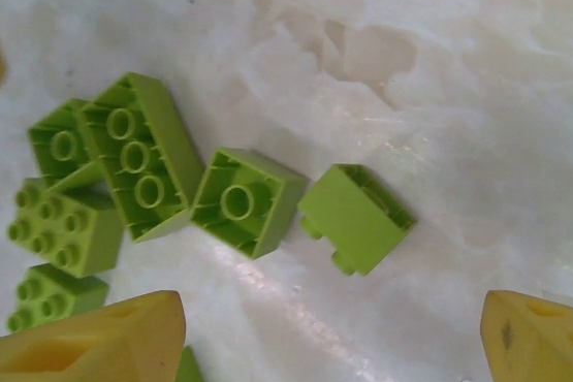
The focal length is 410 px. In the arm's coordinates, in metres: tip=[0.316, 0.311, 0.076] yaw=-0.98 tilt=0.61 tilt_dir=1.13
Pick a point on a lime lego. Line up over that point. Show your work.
Lime lego: pixel (356, 216)
Spot straight below the gripper: (368, 279)
Gap right in the image ~ -0.003 m
Gap up in the image ~ 0.019 m
Image right, in the arm's axes = (cos(yaw), sin(yaw)) = (cos(-0.98), sin(-0.98)) = (0.557, -0.830)
Image up, in the arm's axes = (-sin(yaw), cos(yaw)) = (0.830, 0.557)
Move = gap right * image right + gap up * image up = -0.003 * (0.557, -0.830) + 0.019 * (0.830, 0.557) = (0.014, 0.013) m
Goal = tip + move = (0.316, 0.311) + (0.014, 0.013) = (0.330, 0.324) m
Length of the move = sqrt(0.014**2 + 0.013**2) = 0.019 m
Lined up before the move (within 0.02 m)? 0.019 < 0.02, so yes
